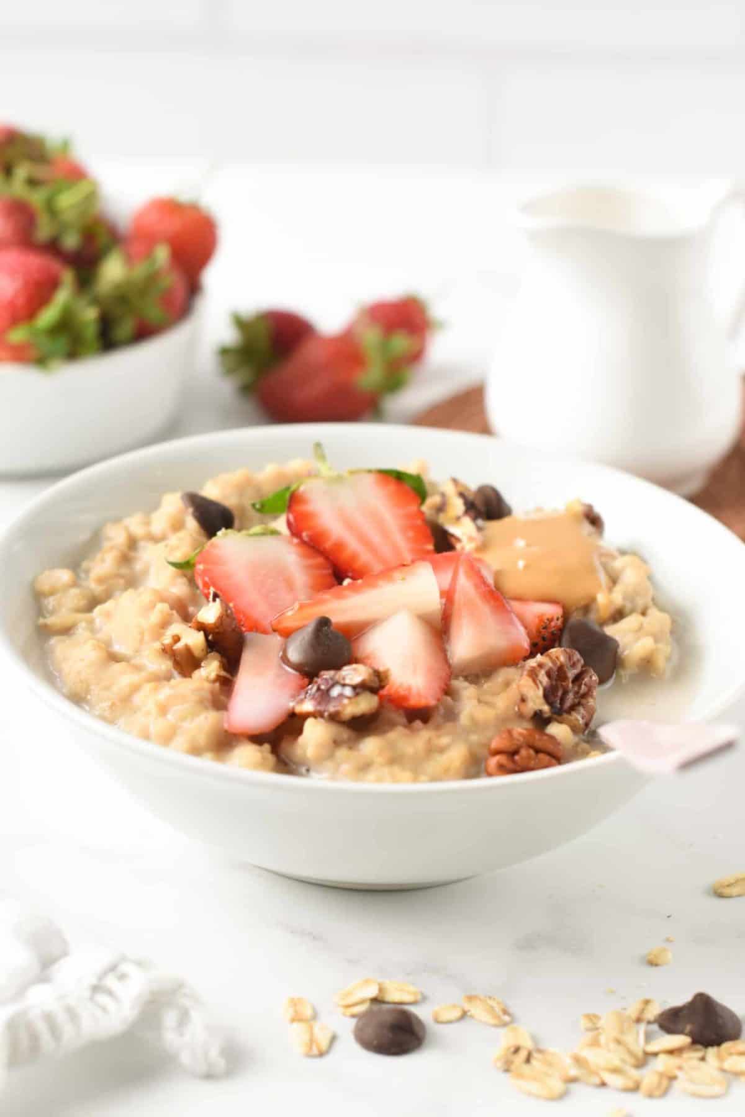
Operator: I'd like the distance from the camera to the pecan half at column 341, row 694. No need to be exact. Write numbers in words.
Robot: thirty-four centimetres
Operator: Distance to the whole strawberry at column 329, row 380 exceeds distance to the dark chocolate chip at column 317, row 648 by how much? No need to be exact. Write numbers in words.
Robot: seventeen centimetres
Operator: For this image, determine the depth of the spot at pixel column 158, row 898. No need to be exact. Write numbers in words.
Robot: thirty-five centimetres
